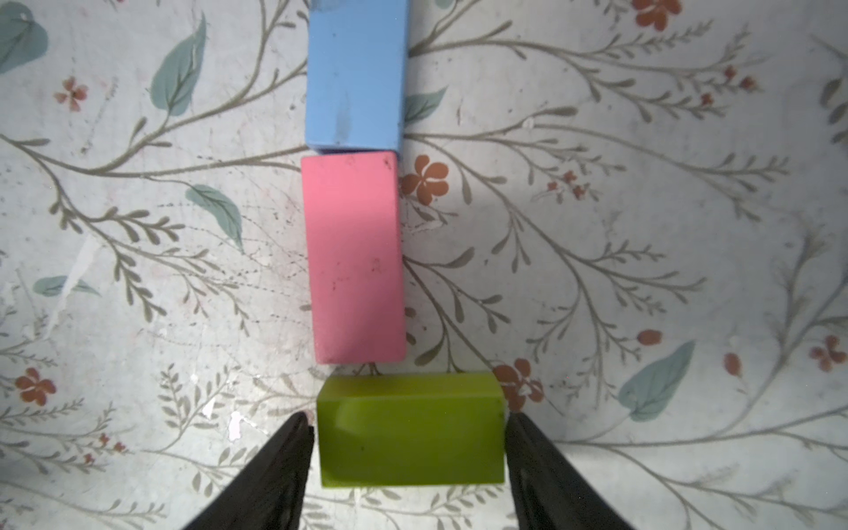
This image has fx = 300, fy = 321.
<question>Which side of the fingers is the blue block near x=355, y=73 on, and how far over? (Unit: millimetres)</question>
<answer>left: 17</answer>
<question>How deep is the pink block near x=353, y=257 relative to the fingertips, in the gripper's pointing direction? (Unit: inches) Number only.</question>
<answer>0.7</answer>
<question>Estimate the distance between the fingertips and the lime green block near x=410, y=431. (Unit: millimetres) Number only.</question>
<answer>2</answer>
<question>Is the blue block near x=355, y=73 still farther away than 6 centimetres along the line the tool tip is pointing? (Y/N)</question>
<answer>N</answer>
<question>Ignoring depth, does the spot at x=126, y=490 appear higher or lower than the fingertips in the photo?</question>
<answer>lower</answer>
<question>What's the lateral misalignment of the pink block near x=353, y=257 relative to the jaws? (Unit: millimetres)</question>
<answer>left: 19</answer>
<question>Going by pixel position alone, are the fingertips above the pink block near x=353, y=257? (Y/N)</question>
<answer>N</answer>
